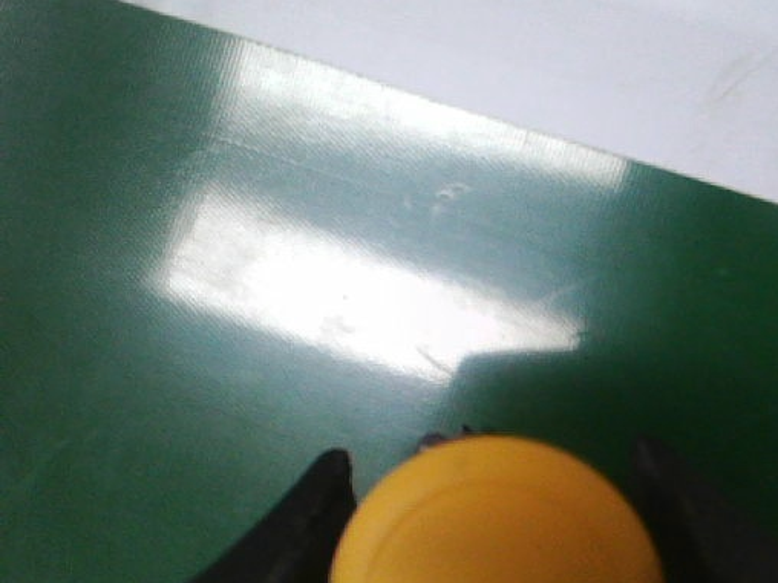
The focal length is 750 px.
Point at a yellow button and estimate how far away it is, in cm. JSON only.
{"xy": [495, 562], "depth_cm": 8.2}
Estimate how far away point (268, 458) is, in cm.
15.9
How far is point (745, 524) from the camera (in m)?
0.089
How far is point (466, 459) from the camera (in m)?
0.090
